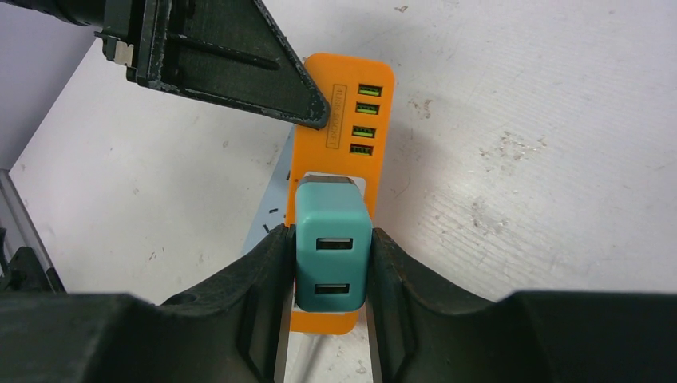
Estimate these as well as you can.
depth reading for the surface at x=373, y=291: 12.0 centimeters
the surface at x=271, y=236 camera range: 12.8 centimeters
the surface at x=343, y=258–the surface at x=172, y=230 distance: 26.7 centimeters
